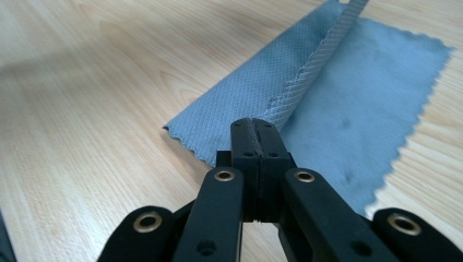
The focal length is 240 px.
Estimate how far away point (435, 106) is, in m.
0.185
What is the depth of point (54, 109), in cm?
18.9
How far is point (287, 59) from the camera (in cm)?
21.3
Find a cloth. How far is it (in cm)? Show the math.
Location: (336, 82)
Opposite edges: (246, 61), (403, 144)
Span in the image = sqrt((403 - 246)^2 + (144 - 61)^2) = 178 px
True span: about 13.8 cm
Depth = focal length * true span / span in the image = 240 * 13.8 / 178 = 18.6 cm
